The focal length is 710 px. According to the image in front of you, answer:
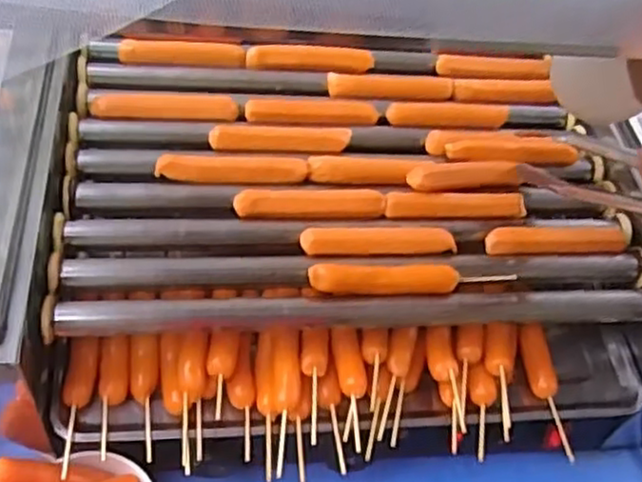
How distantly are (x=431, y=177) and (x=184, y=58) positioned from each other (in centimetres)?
26.2

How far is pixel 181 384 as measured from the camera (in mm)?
513

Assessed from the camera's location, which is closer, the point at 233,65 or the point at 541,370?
the point at 541,370

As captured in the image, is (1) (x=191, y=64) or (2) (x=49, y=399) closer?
(2) (x=49, y=399)

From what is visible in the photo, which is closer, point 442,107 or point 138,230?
point 138,230

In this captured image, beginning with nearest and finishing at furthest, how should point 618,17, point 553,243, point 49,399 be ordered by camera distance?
point 618,17 → point 49,399 → point 553,243

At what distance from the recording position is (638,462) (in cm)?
67.6

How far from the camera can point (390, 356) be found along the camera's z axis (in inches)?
21.52

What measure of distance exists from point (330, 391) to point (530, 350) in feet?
0.591

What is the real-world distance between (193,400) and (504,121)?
381 mm

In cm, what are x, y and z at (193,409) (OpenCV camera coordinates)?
(-9.3, 12.2, 51.5)

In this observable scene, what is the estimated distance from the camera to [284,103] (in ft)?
2.059

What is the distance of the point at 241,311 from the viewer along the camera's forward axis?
0.506 meters

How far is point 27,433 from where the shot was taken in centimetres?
51.6

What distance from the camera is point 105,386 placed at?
20.30 inches

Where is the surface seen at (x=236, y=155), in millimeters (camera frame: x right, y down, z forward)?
(-70, -70, 578)

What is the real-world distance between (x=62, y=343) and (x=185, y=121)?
0.704 ft

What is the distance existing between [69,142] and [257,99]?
164 millimetres

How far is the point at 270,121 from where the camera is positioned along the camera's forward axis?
0.623 metres

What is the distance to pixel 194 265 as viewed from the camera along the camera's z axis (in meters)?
0.540

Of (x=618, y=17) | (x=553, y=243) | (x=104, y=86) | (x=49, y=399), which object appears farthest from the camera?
(x=104, y=86)

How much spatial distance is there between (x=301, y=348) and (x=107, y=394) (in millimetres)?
146

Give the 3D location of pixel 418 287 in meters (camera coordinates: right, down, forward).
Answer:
(0.072, 0.034, 0.526)
